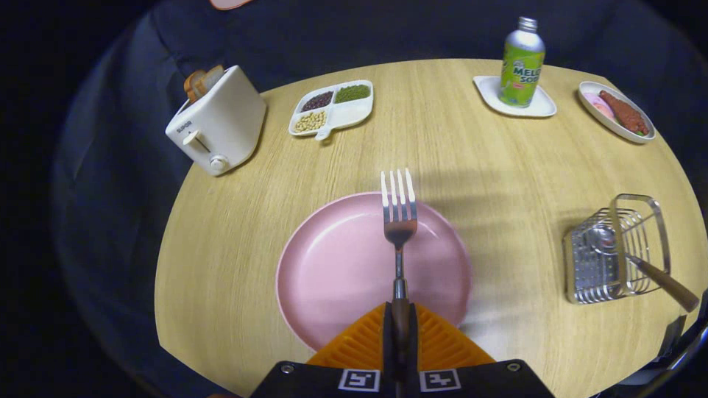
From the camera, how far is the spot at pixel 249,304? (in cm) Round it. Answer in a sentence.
The spot at pixel 249,304 has a depth from the camera of 27 cm.
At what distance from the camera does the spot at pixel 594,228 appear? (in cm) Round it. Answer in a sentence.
From the viewpoint of this photo, the spot at pixel 594,228 is 15 cm away.
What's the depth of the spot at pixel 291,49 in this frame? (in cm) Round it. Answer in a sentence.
The camera sees the spot at pixel 291,49 at a depth of 53 cm.
